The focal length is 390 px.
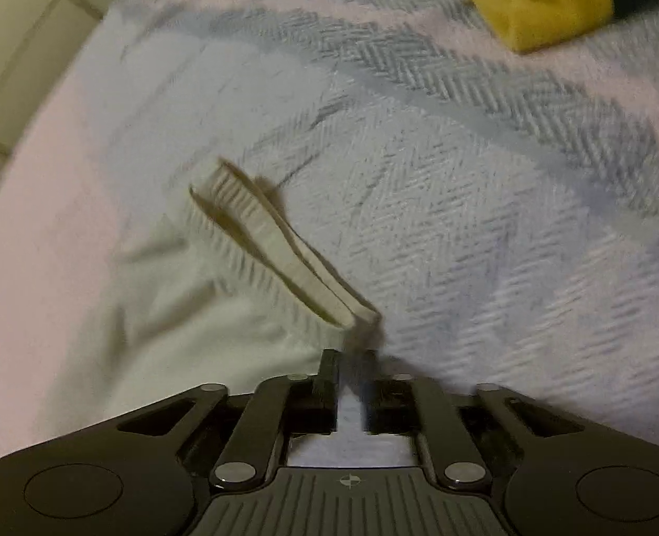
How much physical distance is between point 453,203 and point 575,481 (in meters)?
0.143

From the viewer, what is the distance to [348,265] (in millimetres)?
189

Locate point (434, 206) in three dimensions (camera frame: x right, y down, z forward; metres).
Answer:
(0.050, -0.029, 0.179)

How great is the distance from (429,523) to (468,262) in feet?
0.442

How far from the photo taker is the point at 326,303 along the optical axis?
0.546 feet

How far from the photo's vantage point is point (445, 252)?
0.171 meters

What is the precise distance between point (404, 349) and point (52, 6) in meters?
2.048

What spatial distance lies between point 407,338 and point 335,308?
0.112 feet

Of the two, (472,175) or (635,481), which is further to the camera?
(472,175)

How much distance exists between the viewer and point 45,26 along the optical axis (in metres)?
1.185

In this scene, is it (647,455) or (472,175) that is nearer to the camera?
(647,455)

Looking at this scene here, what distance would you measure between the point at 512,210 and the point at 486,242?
0.019 metres

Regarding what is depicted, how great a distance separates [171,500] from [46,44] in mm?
2095

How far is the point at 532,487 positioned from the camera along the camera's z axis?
0.049 m

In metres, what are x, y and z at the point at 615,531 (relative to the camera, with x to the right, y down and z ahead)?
(0.040, 0.038, 0.034)

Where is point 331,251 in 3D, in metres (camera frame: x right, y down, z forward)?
(0.001, -0.008, 0.196)

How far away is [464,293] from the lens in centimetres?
16.3

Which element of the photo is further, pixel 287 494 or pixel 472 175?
pixel 472 175

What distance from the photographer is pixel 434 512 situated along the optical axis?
0.048 metres

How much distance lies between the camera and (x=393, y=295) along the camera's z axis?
0.579ft

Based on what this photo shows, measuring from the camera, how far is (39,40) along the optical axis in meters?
1.216
